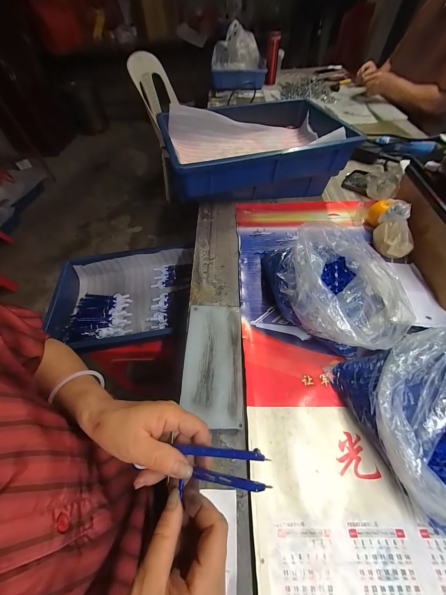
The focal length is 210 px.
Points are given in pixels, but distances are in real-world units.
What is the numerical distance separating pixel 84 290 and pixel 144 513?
23.48 inches

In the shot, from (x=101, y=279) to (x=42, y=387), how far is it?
1.548ft

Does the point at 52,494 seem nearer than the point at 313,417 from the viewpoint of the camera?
Yes

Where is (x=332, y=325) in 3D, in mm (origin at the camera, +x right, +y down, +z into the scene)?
(155, 40, 305)

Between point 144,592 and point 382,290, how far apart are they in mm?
448

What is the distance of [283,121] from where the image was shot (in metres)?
0.62

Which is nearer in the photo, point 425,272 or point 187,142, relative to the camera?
point 425,272

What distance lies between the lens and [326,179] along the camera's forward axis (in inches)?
21.31

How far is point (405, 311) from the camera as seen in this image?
1.076ft

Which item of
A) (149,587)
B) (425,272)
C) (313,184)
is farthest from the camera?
(313,184)

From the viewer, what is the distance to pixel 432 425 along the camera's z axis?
247 millimetres

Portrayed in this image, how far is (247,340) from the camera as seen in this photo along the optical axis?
0.37 m

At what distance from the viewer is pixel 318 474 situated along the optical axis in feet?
0.90

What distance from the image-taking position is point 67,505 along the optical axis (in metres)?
0.20

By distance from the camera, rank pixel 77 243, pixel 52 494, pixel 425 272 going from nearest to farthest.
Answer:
pixel 52 494, pixel 425 272, pixel 77 243

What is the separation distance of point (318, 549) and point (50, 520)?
274 mm

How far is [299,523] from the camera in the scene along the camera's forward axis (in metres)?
0.25

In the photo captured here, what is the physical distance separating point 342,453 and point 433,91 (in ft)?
4.43

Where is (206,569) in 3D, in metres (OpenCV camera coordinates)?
(-0.011, 0.192, 0.151)

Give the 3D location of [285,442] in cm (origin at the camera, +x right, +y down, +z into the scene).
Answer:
(8.6, 19.8, 29.3)

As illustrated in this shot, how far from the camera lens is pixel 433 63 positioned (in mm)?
797

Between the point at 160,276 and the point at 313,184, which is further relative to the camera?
the point at 160,276

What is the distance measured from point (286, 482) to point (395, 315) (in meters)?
0.29
